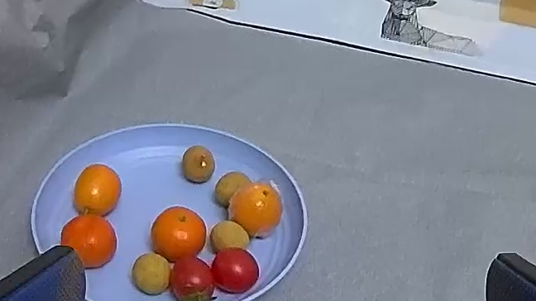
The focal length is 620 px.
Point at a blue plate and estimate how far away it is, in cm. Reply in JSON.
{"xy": [142, 153], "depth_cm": 49.2}
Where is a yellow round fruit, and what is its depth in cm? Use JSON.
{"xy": [151, 272], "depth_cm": 38.3}
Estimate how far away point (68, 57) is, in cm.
55.4
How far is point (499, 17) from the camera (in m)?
0.751
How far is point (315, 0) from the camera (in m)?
0.765
